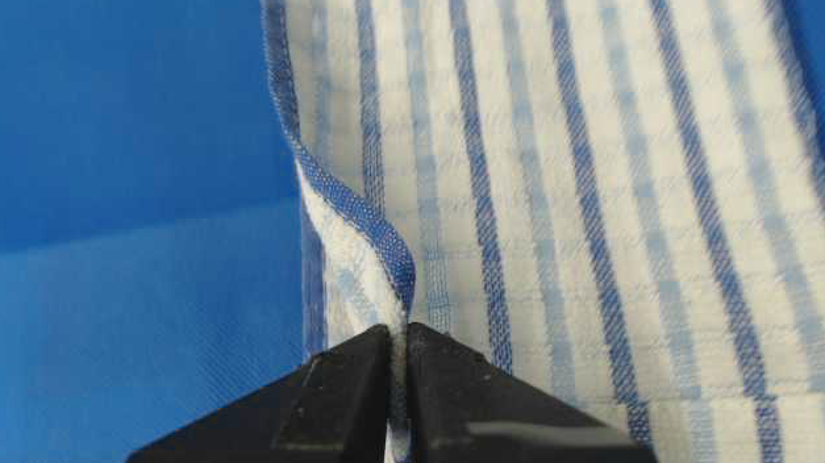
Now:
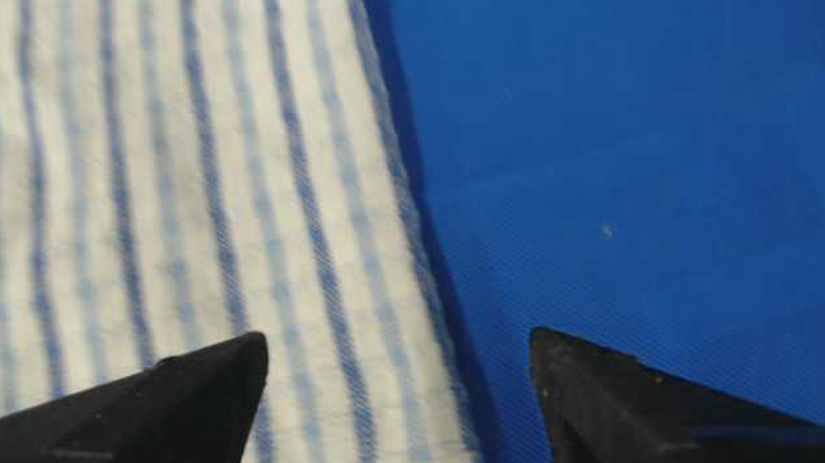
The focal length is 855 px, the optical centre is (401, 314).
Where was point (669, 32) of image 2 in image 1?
out of view
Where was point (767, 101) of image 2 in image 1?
out of view
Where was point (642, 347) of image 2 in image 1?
out of view
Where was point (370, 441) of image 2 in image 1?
[756, 363]
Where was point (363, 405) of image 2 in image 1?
[747, 323]
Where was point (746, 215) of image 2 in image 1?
out of view
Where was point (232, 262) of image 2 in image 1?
[588, 156]
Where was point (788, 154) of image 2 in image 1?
out of view
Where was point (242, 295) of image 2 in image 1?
[600, 192]
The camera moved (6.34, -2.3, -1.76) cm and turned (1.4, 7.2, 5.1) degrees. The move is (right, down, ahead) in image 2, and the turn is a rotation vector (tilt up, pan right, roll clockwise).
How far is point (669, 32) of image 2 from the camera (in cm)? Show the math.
Match in image 1: out of view, so can't triangulate
Depth ≈ 25.1 cm
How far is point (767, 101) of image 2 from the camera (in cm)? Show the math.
Match in image 1: out of view, so can't triangulate
Depth ≈ 24.0 cm
